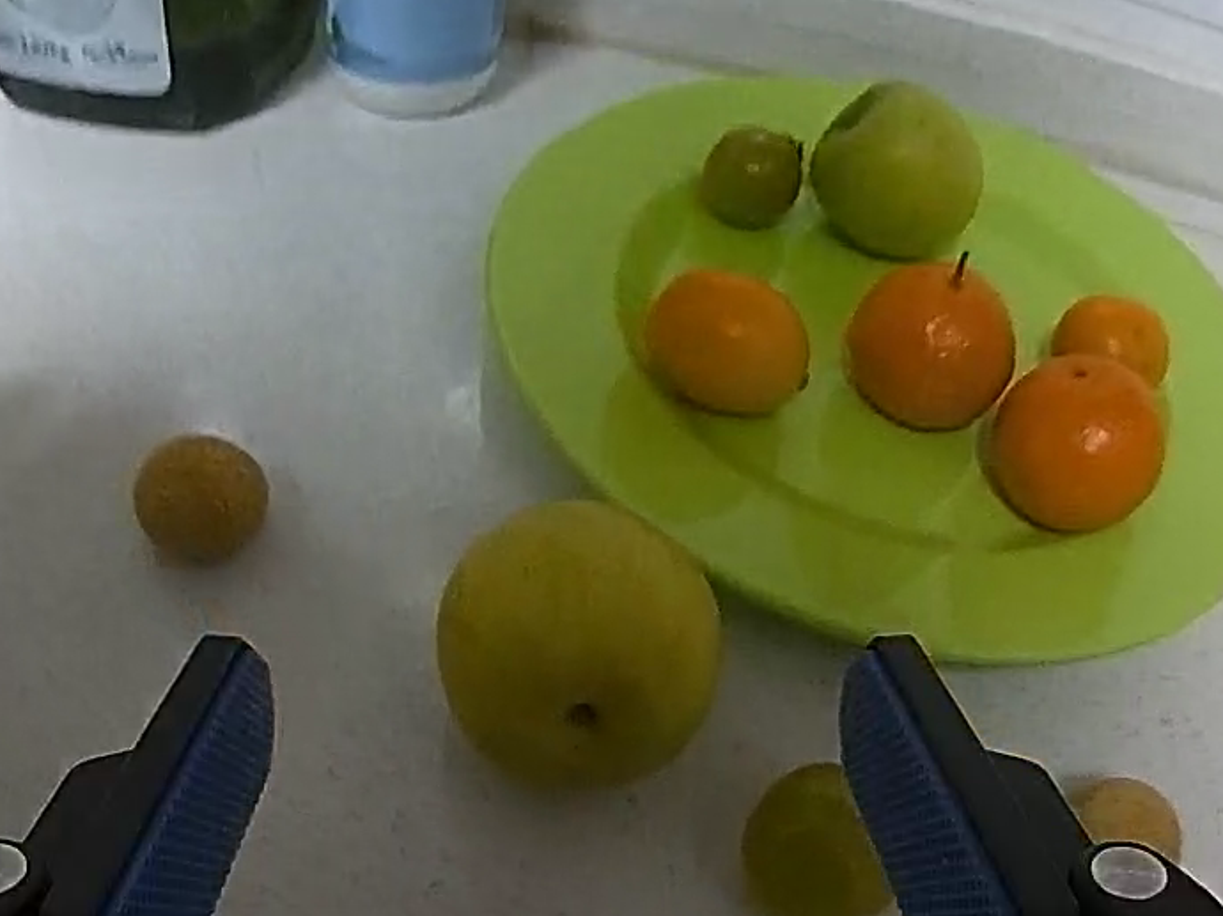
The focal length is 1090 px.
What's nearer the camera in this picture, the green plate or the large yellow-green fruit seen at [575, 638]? The large yellow-green fruit.
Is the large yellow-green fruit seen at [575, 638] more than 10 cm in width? No.
